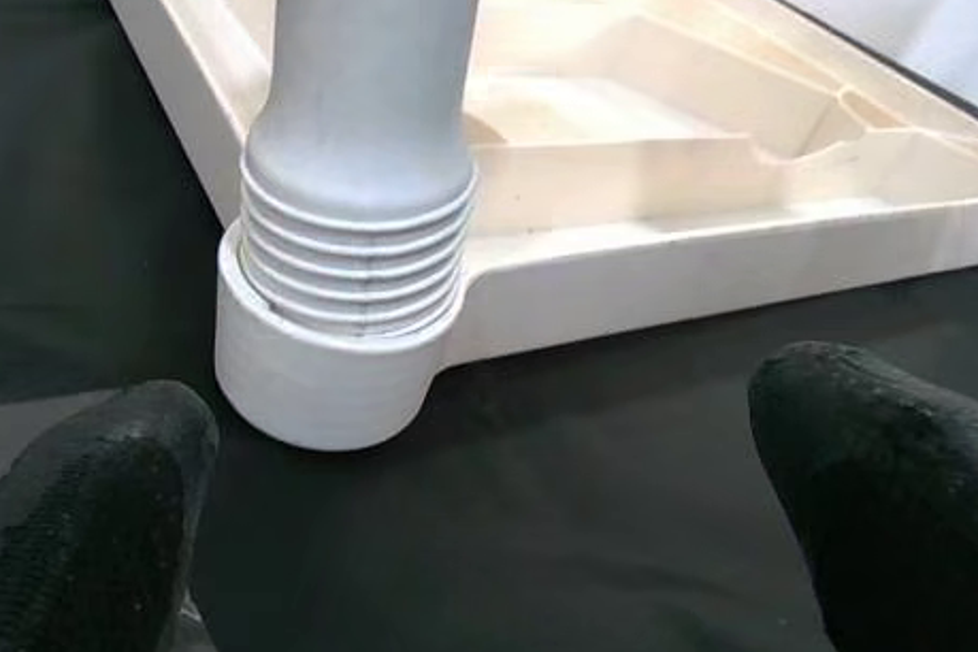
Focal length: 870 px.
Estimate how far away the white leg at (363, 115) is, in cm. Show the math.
Actual size ≈ 3.7 cm
Opposite edges: (266, 105), (461, 126)
Size in the image = sqrt((461 - 266)^2 + (126 - 105)^2) = 196 px
Depth = focal length * actual size / size in the image = 870 * 3.7 / 196 = 16.4 cm
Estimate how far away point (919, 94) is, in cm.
38.8
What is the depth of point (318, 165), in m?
0.161
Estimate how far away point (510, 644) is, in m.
0.177
